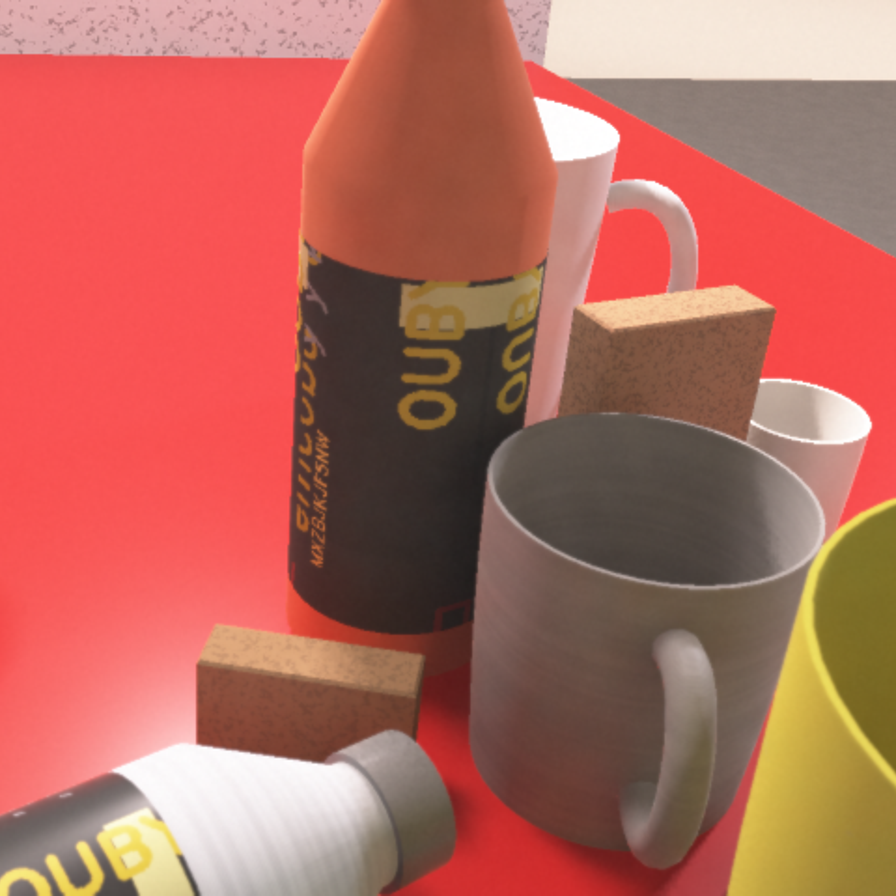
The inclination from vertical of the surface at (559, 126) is 2 degrees.
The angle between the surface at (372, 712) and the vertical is 0 degrees.
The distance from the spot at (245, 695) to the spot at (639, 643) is 3.7 inches.
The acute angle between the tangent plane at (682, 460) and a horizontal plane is 89 degrees.
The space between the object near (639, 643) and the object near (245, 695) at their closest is 0.5 inches.
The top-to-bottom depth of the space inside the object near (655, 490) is 2.9 inches.
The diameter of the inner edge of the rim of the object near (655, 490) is 3.0 inches.
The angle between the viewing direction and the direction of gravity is 61 degrees.
